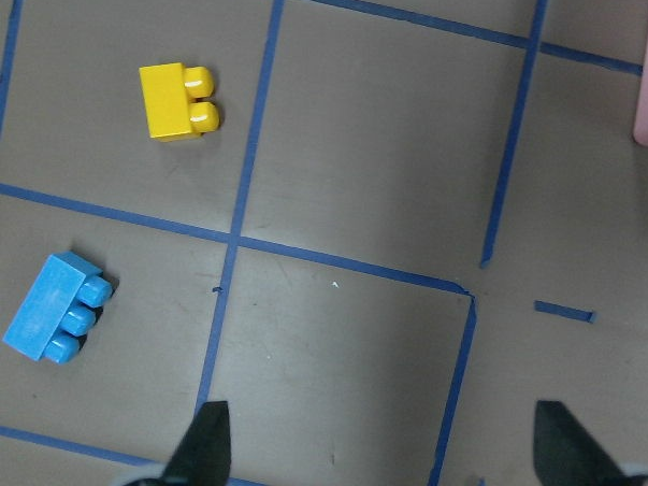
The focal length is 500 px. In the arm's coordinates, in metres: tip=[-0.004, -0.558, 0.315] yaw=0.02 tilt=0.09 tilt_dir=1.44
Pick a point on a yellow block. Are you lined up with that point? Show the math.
Yellow block: at (173, 87)
Where the gripper would land: (358, 281)
Offset right in the image ≈ -0.160 m
Offset up in the image ≈ 0.180 m
Image right, in the arm's axes = (cos(yaw), sin(yaw)) = (cos(0.02), sin(0.02)) = (1.000, 0.020)
Image up, in the arm's axes = (-sin(yaw), cos(yaw)) = (-0.020, 1.000)
Move = offset right × image right + offset up × image up = -0.160 × (1.000, 0.020) + 0.180 × (-0.020, 1.000) = (-0.164, 0.177) m
Target = tip + move = (-0.004, -0.558) + (-0.164, 0.177) = (-0.168, -0.381) m
Length of the move = √((-0.164)² + 0.177²) = 0.241 m
Lined up (within 0.02 m)? 0.241 ≥ 0.02, so no
